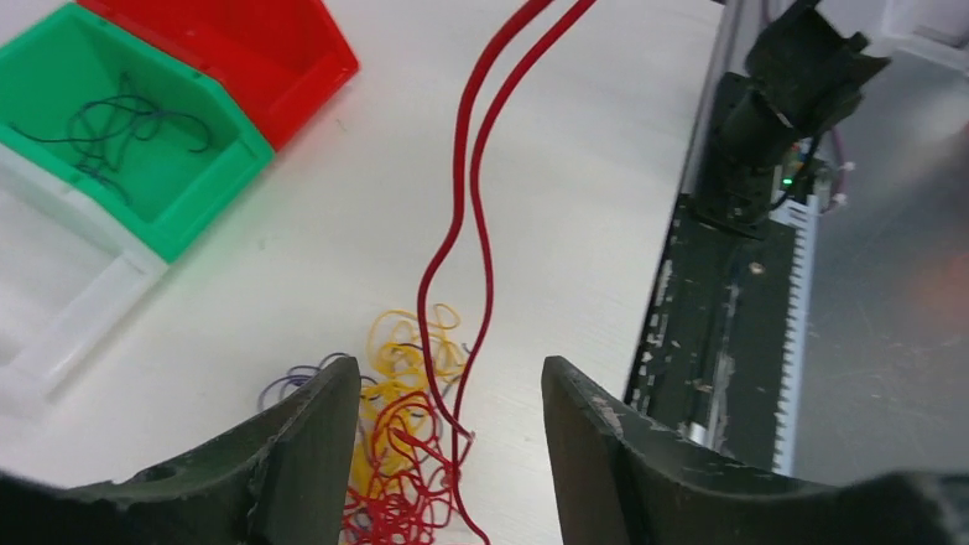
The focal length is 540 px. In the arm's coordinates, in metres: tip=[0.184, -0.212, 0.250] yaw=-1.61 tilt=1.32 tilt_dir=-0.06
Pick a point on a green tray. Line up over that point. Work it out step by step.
Green tray: at (60, 68)
Going straight down, the gripper lands at: (424, 475)
Offset right in the image ≈ -0.289 m
Offset up in the image ≈ 0.289 m
Image right, in the arm's axes = (cos(yaw), sin(yaw)) = (cos(-1.61), sin(-1.61)) = (-0.039, -0.999)
Image up, in the arm's axes = (-sin(yaw), cos(yaw)) = (0.999, -0.039)
Move = offset right · image right + offset up · image up = -0.289 · (-0.039, -0.999) + 0.289 · (0.999, -0.039) = (0.300, 0.277) m
New position = tip + move = (0.184, -0.212) + (0.300, 0.277) = (0.484, 0.065) m
Distance to move = √(0.300² + 0.277²) = 0.408 m
Lined up already (within 0.02 m)? 0.408 ≥ 0.02, so no
